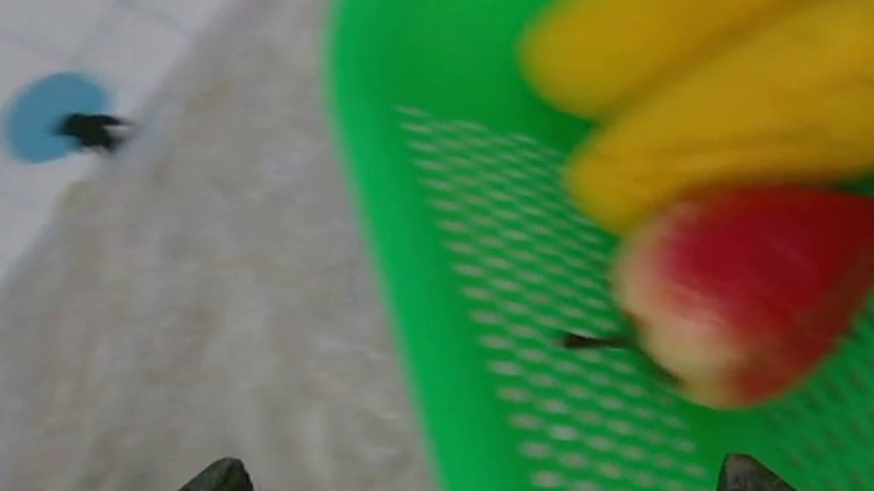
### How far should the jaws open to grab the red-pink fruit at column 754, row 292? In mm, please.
65 millimeters

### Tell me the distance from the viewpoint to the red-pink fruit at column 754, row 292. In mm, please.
Maybe 190 millimeters.

